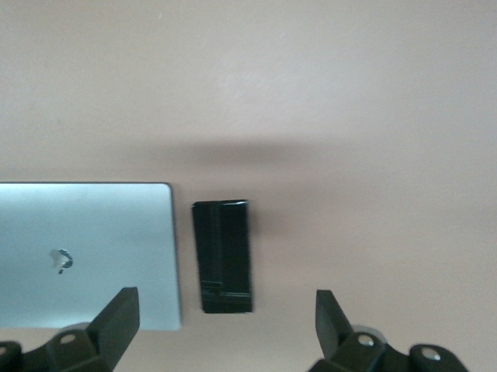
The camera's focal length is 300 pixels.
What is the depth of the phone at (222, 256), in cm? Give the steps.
Physical size ≈ 6.9 cm
Opposite edges: (197, 258), (249, 255)
Apparent size = √((249 - 197)² + (258 - 255)²) = 52 px
Distance from the camera = focal length · physical size / apparent size = 300 · 6.9 / 52 = 39.8 cm
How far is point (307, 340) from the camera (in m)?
0.426
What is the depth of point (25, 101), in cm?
36.4
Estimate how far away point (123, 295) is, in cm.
13.8
